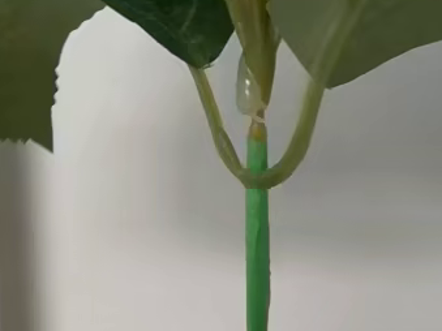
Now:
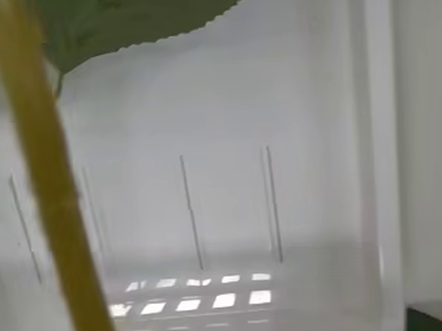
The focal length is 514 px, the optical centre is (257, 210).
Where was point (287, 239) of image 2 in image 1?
out of view
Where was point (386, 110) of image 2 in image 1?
out of view
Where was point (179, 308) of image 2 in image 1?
out of view
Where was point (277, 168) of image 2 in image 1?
out of view
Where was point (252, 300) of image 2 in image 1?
out of view
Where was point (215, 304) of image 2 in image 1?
out of view
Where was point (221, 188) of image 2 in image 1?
out of view
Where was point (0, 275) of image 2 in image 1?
out of view
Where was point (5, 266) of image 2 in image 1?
out of view
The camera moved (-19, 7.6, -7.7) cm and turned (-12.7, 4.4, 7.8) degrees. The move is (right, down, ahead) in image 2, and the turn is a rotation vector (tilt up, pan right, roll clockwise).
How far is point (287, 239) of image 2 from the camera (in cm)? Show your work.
Same point in image 1: out of view, so can't triangulate
Estimated depth ≈ 31.9 cm
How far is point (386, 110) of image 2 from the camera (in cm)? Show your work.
Same point in image 1: out of view, so can't triangulate
Estimated depth ≈ 26.0 cm
